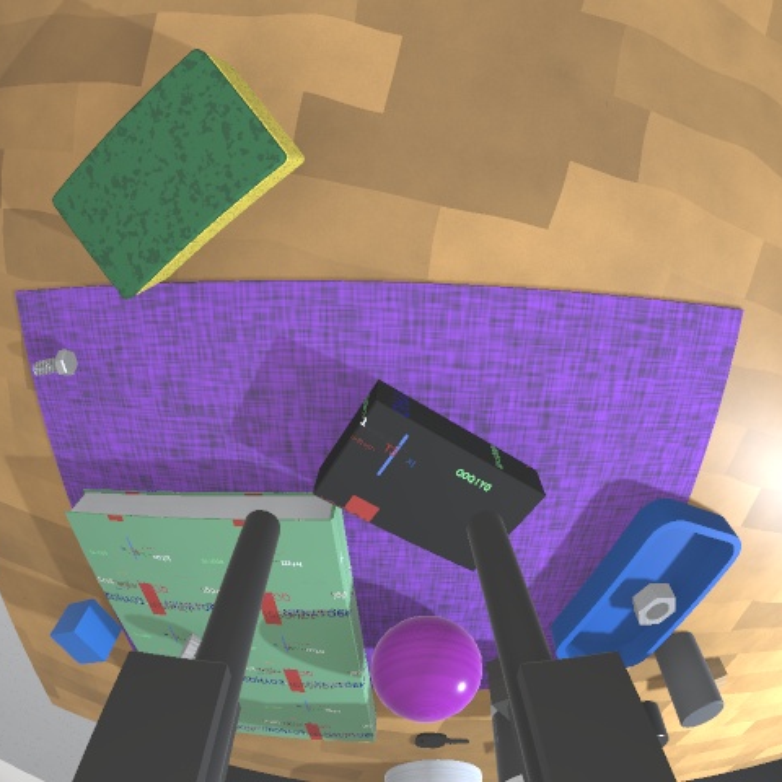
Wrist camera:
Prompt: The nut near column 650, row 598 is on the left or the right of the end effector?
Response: Right, as far as I can tell.

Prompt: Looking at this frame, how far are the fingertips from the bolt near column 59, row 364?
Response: The bolt near column 59, row 364 is 19 cm away.

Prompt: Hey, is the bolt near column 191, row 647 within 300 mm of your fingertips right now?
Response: yes

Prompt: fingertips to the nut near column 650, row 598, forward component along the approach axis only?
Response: It's 9 cm.

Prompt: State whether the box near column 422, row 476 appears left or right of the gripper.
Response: I'm going with right.

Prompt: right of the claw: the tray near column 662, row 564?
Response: yes

